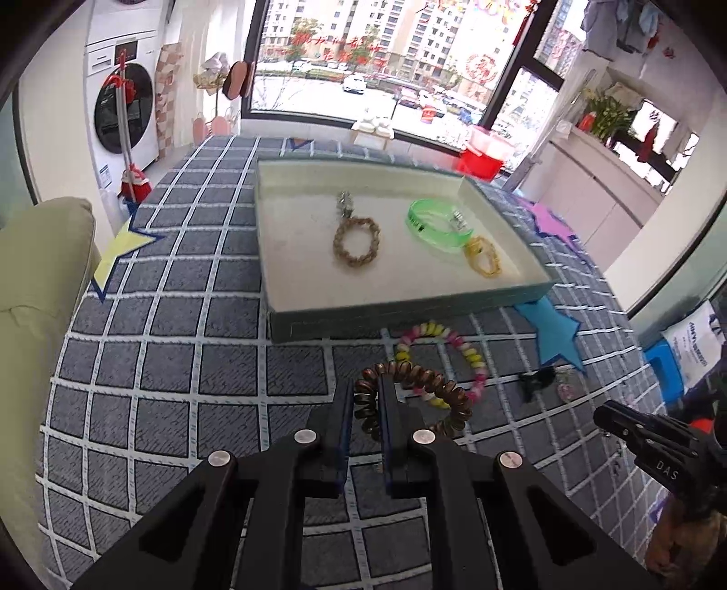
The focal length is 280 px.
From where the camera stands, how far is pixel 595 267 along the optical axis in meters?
0.425

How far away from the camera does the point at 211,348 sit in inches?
6.27

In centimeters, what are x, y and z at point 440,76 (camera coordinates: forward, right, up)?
(139.1, 51.5, 163.5)

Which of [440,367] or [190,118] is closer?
[440,367]

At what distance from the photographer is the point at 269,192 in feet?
0.882

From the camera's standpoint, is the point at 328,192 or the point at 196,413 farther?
the point at 328,192

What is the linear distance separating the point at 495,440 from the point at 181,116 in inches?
80.52

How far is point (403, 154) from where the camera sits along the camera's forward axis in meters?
1.834

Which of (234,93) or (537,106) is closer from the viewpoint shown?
(234,93)

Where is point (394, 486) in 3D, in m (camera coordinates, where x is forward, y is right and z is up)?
(0.063, 0.007, -0.046)

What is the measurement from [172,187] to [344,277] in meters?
0.238

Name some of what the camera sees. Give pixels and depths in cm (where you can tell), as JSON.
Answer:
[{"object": "green bangle", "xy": [436, 225]}, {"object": "yellow bracelet", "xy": [484, 259]}, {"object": "brown spiral bracelet", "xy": [436, 390]}, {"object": "pale green cushion", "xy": [37, 272]}, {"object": "tan beaded bracelet", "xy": [357, 241]}, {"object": "green jewelry tray", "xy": [409, 313], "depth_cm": 19.4}]

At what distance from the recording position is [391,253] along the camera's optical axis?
253 millimetres

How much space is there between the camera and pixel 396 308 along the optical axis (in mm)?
182

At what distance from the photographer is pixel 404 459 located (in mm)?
70

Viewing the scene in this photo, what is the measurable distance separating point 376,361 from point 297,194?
0.199 meters

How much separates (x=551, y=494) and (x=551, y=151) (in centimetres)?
237.7

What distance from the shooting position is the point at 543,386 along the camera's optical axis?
20.9 centimetres
